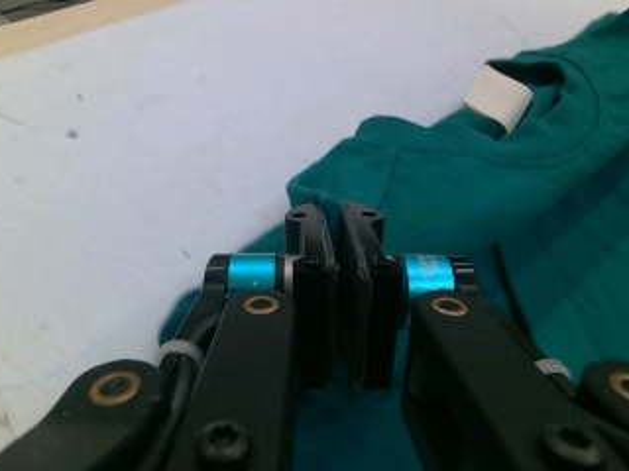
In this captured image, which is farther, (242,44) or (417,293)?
(242,44)

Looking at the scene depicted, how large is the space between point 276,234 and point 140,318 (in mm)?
65

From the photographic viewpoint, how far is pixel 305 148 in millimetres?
230

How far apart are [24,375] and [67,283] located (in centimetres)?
3.6

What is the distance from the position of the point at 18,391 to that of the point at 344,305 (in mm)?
117

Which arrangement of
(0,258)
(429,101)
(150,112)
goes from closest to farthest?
(0,258) → (150,112) → (429,101)

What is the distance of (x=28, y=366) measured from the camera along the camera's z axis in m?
0.139

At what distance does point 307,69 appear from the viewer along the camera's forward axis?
0.278m

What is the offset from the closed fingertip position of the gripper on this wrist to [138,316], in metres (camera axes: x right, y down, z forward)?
(-0.071, 0.025, 0.045)

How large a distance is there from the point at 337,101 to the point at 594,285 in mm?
166

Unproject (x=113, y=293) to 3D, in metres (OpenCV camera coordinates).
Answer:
(-0.078, 0.023, 0.161)

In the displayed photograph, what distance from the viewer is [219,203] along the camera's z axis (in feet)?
0.647

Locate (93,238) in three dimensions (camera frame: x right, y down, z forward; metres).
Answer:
(-0.093, 0.001, 0.174)

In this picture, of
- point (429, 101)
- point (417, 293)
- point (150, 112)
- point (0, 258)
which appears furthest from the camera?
point (429, 101)

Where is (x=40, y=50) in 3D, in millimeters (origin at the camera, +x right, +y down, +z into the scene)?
(-170, -115, 251)

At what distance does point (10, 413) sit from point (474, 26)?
1.264 ft

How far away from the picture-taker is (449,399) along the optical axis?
0.062 meters

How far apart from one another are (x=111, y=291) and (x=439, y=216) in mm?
129

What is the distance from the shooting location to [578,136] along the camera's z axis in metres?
0.192

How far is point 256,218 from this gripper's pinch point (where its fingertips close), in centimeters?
8.9

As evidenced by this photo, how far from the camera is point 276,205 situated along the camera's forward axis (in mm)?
202

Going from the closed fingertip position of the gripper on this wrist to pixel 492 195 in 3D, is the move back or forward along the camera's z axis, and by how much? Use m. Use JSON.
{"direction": "forward", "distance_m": 0.058}

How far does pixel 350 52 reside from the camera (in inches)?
11.83

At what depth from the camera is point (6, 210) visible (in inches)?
6.91

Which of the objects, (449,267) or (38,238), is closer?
(449,267)

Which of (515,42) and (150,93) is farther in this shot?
(515,42)

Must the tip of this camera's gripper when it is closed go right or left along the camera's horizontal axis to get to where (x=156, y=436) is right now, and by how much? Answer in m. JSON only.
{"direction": "left", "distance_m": 0.025}
